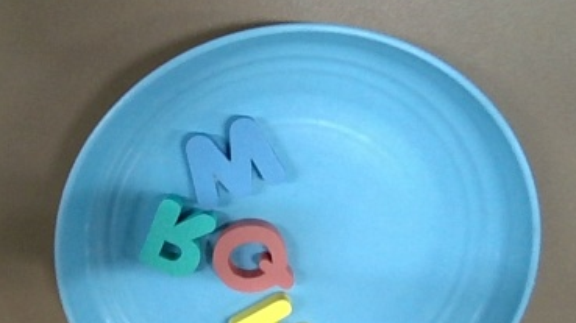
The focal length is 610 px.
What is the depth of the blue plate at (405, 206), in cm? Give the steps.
Real span ~ 19.4 cm
Edge pixels: (56, 241), (539, 241)
Span in the image = 539 - 56 = 483 px
Depth = focal length * real span / span in the image = 610 * 19.4 / 483 = 24.5 cm
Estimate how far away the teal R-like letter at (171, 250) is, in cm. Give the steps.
Real span ~ 2.6 cm
Edge pixels: (163, 270), (186, 218)
Span in the image = sqrt((186 - 163)**2 + (270 - 218)**2) = 57 px
Depth = focal length * real span / span in the image = 610 * 2.6 / 57 = 27.8 cm
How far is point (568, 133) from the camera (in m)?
0.250
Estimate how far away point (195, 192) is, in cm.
25.2
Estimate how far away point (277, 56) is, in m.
0.231
